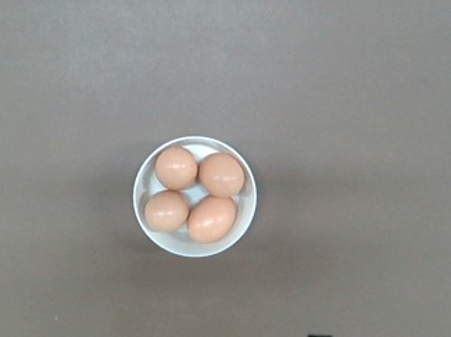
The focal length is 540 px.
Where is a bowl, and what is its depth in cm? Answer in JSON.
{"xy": [176, 242], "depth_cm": 53.4}
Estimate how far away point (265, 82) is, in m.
0.56
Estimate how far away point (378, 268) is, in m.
0.58
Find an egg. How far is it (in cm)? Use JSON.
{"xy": [210, 221], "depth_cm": 51.9}
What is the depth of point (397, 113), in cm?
56.1
